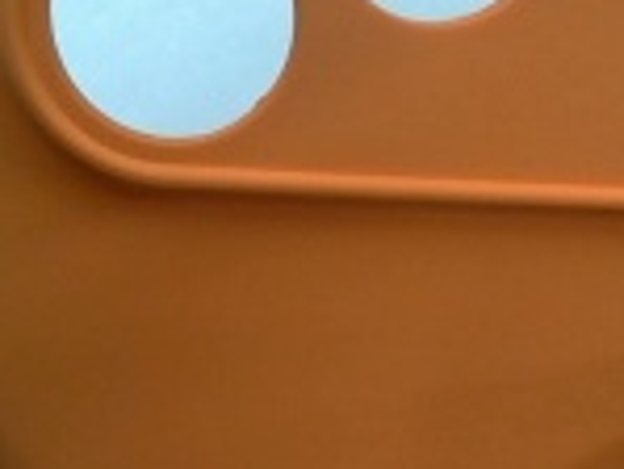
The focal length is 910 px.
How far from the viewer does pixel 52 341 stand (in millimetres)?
71

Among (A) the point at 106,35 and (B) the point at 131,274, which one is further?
(A) the point at 106,35

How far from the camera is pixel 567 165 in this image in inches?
2.79

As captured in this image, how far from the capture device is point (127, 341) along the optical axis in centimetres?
7.1

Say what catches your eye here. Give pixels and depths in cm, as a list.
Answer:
- phone case [383, 454]: 7.6 cm

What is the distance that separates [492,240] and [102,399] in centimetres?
3.4

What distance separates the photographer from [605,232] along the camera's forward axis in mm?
73

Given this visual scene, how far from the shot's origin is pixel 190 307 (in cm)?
7.1

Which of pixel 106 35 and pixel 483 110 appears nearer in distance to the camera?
pixel 483 110

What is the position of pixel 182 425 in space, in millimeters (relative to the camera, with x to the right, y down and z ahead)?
(-11, 16, 74)

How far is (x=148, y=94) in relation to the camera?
36.5 cm

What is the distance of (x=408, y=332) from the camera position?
7.3cm

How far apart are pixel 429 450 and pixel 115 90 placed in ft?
1.010

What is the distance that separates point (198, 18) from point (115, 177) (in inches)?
13.83

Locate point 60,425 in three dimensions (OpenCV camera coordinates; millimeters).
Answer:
(-21, 16, 73)

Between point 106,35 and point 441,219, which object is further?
point 106,35

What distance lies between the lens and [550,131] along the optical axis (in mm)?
70

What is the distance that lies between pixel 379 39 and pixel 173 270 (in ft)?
0.074
